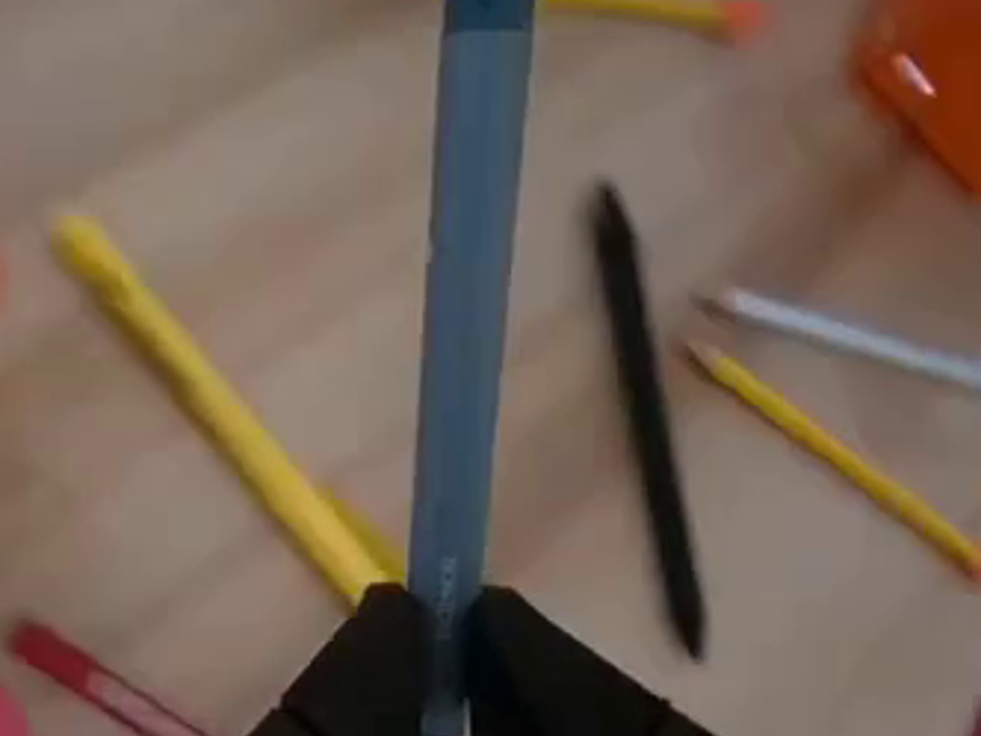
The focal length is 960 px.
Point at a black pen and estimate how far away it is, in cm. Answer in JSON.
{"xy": [616, 252], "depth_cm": 27.9}
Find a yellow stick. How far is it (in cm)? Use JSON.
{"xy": [970, 554], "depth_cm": 35.6}
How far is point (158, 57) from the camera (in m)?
0.223
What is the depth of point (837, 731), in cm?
32.5
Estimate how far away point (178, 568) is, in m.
0.222
